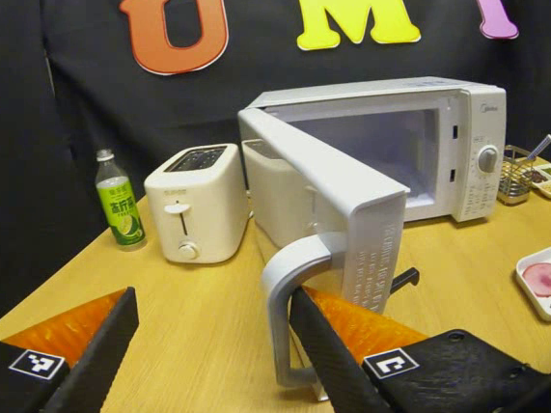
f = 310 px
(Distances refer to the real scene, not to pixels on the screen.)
Any idea how far pixel [171, 174] is from pixel [424, 219]?
0.413 meters
What's the z-distance of pixel [85, 89] from the camera?
0.633 meters
Could you estimate how far pixel [474, 242] is from the camera?
0.399 meters
Would you say pixel [367, 212] lies more than 0.2 meters from where the camera is?
no
Which one is deeper in the image, pixel [123, 269] or pixel [311, 9]?
pixel [311, 9]
What's the depth of pixel [171, 174] in this frame?
0.416 meters
